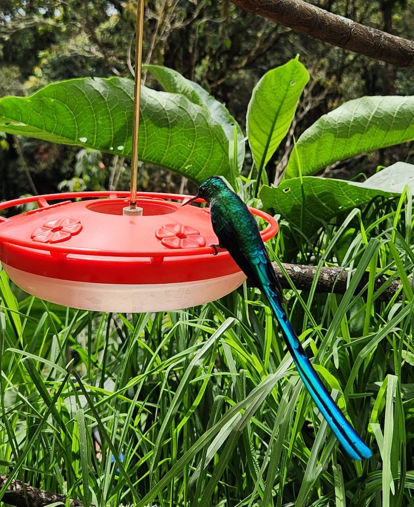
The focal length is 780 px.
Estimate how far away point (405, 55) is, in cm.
60.1
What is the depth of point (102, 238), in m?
0.443
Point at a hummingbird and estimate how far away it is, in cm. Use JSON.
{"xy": [266, 279], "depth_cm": 43.3}
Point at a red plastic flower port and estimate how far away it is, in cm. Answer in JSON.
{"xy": [179, 236], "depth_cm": 44.6}
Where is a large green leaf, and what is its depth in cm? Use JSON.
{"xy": [317, 199], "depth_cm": 80.7}
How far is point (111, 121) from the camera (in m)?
0.774
